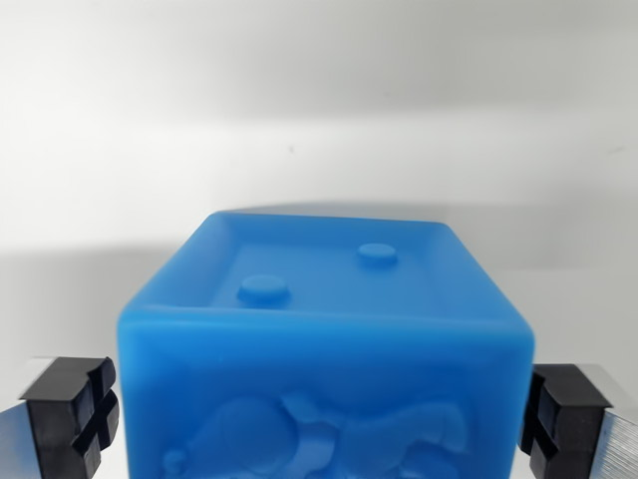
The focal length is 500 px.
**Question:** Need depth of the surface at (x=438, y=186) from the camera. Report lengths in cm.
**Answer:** It's 11 centimeters away.

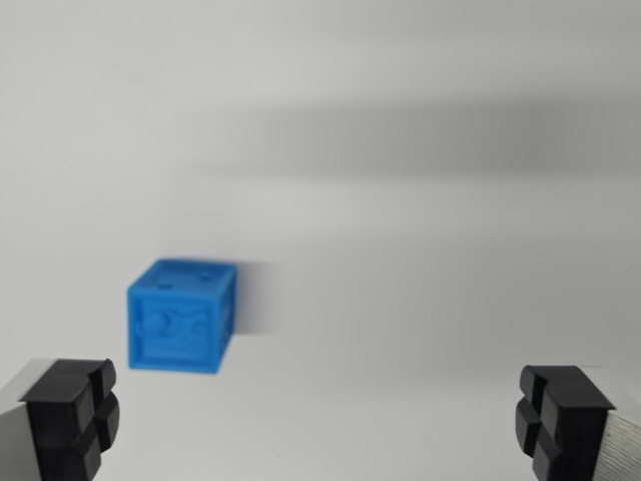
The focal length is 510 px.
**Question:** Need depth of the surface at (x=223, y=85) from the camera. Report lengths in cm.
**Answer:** It's 31 centimeters away.

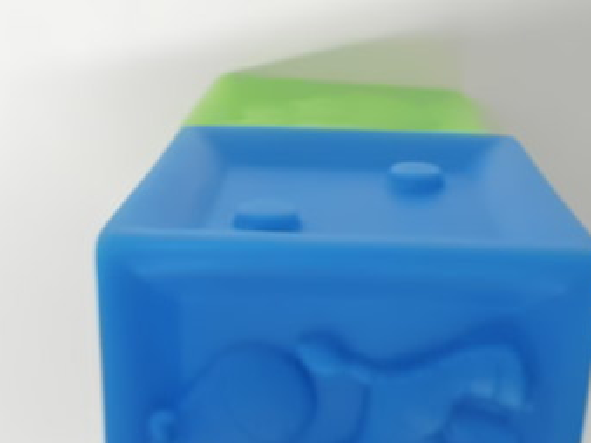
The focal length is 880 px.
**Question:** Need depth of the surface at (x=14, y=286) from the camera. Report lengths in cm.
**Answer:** It's 21 centimeters away.

